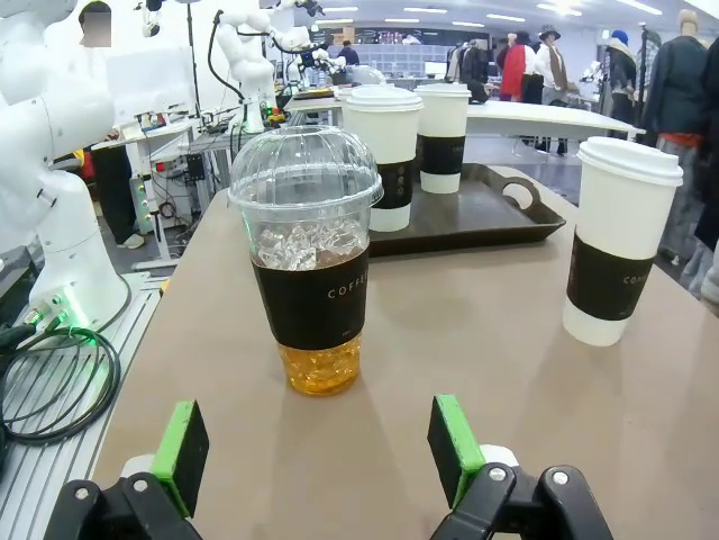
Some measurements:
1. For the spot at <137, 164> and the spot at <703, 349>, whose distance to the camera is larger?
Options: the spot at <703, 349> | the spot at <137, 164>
the spot at <137, 164>
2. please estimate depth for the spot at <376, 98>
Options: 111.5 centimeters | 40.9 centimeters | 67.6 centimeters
40.9 centimeters
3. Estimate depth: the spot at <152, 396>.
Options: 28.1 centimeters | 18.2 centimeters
28.1 centimeters
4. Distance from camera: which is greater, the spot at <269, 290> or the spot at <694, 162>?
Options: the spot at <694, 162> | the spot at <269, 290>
the spot at <694, 162>
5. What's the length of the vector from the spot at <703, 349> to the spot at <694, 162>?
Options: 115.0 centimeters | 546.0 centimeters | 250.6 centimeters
250.6 centimeters
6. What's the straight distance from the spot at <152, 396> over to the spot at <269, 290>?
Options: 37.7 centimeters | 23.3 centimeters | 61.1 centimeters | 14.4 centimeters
14.4 centimeters
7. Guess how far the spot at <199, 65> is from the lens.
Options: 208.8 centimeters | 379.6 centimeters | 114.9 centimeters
208.8 centimeters
